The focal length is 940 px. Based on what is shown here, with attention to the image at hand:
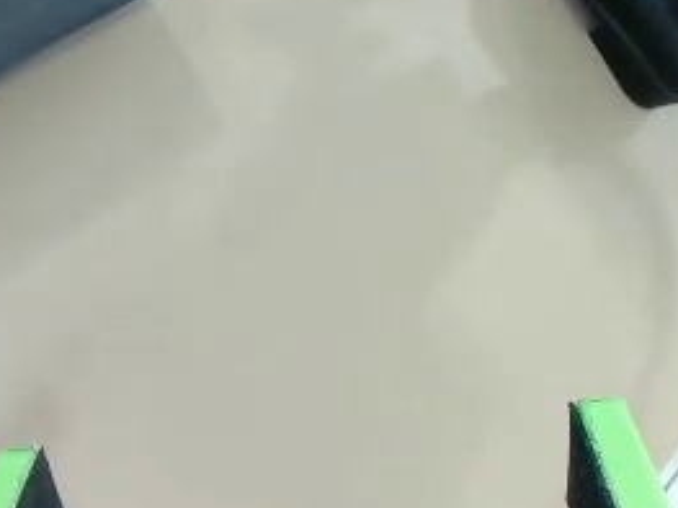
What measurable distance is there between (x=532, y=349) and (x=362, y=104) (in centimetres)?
16.8

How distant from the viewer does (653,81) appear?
1.907 feet

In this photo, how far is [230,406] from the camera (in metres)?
0.419

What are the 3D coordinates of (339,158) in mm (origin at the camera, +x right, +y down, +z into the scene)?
(0, -48, 471)

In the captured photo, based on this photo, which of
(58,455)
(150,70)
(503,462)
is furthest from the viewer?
(503,462)

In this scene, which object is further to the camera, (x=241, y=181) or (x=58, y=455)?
(x=241, y=181)

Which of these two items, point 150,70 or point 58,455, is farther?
point 150,70

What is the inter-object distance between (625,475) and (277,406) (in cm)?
32.5

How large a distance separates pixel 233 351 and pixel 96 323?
66mm

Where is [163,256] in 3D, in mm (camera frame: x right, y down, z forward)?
(-78, 2, 413)

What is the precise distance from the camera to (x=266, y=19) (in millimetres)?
460

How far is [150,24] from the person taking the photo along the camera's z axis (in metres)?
0.426

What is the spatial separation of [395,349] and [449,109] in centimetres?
14.0

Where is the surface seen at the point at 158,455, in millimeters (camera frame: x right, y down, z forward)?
(-78, 88, 397)

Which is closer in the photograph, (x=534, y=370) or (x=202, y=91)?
(x=202, y=91)

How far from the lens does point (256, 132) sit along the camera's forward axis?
44.8 cm

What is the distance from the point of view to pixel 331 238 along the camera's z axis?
0.462 m

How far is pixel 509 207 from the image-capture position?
528mm

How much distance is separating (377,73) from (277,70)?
6.1cm

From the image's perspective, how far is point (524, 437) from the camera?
0.510 m

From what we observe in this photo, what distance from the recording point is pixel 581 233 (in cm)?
55.8

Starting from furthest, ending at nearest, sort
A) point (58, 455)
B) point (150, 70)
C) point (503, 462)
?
point (503, 462)
point (150, 70)
point (58, 455)
